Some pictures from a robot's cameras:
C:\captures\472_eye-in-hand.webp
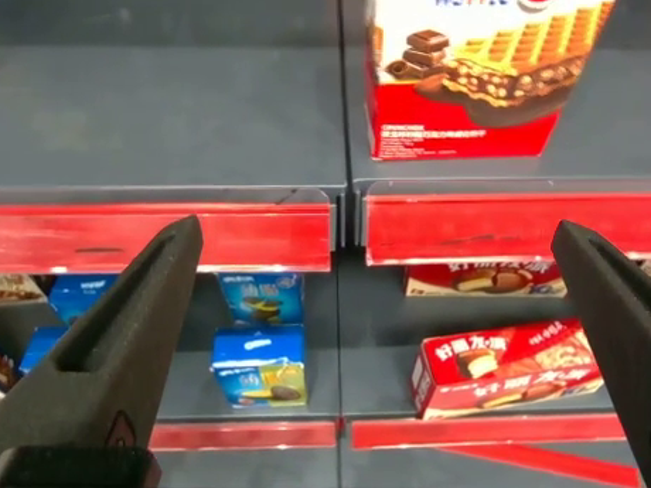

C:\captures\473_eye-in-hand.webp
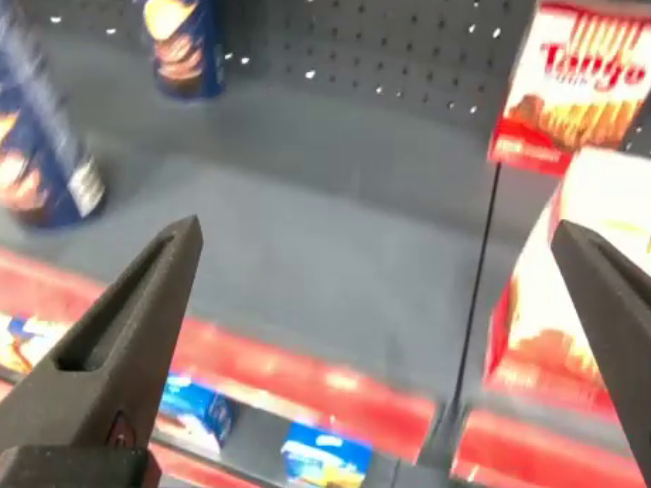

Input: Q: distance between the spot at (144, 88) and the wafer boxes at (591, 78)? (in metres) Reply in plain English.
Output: My estimate is 0.422 metres.
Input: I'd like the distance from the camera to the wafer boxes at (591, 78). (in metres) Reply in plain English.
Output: 0.362 metres or so.
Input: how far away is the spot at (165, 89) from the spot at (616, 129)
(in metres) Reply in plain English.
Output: Straight line: 0.425 metres.
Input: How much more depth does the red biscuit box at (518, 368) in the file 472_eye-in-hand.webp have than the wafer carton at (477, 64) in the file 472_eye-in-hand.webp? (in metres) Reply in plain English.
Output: Approximately 0.273 metres.
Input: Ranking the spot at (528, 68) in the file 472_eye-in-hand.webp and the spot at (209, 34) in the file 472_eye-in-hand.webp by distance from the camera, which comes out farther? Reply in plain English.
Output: the spot at (209, 34) in the file 472_eye-in-hand.webp
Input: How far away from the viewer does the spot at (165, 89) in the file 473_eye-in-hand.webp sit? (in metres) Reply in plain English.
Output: Roughly 0.476 metres.
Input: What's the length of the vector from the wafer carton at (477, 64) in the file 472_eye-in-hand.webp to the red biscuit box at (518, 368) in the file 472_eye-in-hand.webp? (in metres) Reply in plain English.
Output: About 0.371 metres.
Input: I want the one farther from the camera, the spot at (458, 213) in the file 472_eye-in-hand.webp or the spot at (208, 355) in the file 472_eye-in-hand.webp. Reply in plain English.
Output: The spot at (208, 355) in the file 472_eye-in-hand.webp.
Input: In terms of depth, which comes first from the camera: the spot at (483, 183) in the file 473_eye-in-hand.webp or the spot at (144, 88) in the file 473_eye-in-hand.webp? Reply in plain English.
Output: That would be the spot at (483, 183) in the file 473_eye-in-hand.webp.
